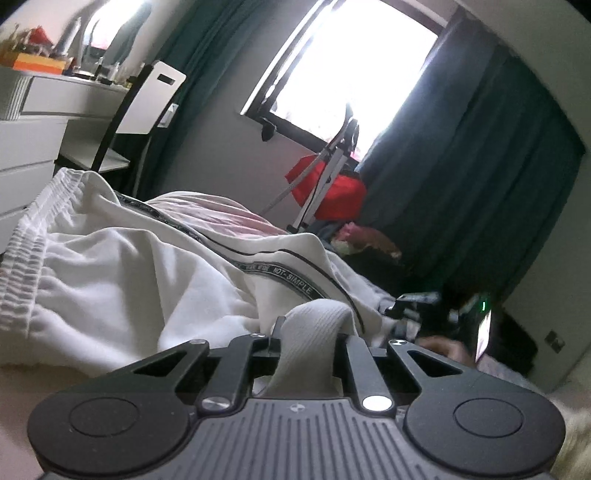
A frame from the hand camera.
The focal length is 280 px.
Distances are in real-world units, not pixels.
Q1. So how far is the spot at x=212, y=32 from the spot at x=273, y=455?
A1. 203.4cm

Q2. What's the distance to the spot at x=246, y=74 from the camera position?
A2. 150.2cm

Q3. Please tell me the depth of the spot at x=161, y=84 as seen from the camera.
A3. 95.0cm

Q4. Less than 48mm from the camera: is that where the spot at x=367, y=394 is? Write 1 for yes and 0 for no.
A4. 0

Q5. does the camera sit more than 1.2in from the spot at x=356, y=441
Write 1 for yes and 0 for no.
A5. 1

